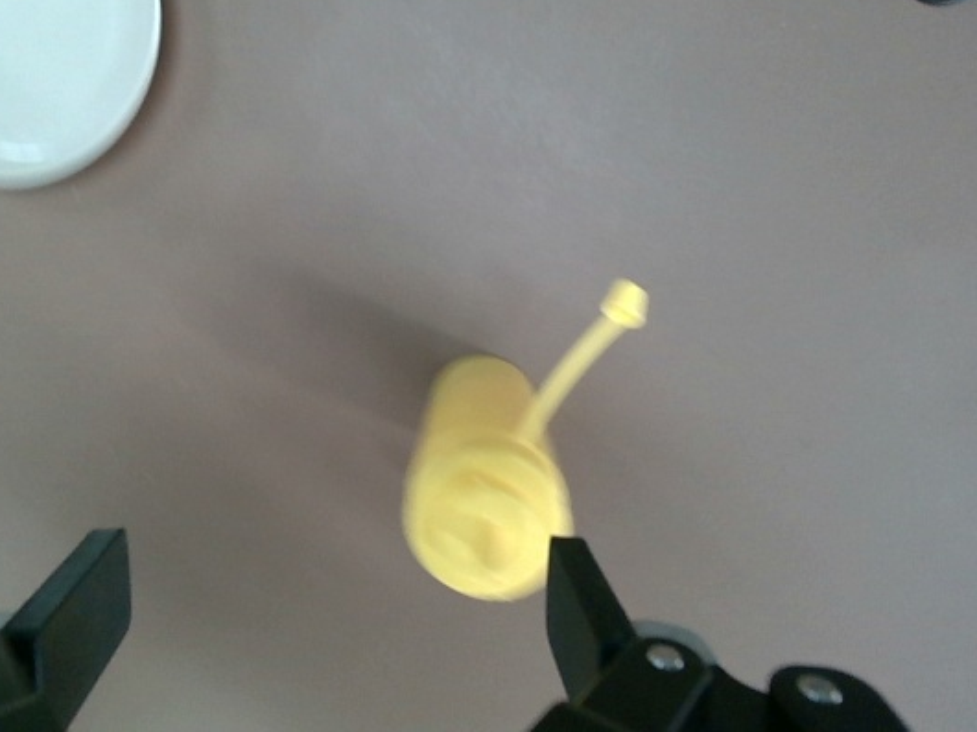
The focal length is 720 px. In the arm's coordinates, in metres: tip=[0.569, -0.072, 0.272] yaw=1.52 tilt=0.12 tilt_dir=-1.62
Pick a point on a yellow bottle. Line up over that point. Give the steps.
Yellow bottle: pixel (483, 502)
Going straight down, the gripper lands at: (421, 337)
Gap right in the image: about 0.035 m
Gap up in the image: about -0.031 m
Image right, in the arm's axes = (cos(yaw), sin(yaw)) = (cos(1.52), sin(1.52)) = (0.051, 0.999)
Image up, in the arm's axes = (-sin(yaw), cos(yaw)) = (-0.999, 0.051)
Move = gap right * image right + gap up * image up = 0.035 * (0.051, 0.999) + (-0.031) * (-0.999, 0.051) = (0.033, 0.033) m
Goal = tip + move = (0.569, -0.072) + (0.033, 0.033) = (0.602, -0.039) m
Distance to move = sqrt(0.033^2 + 0.033^2) = 0.047 m
Lined up before moving (within 0.02 m)? 0.047 >= 0.02, so no
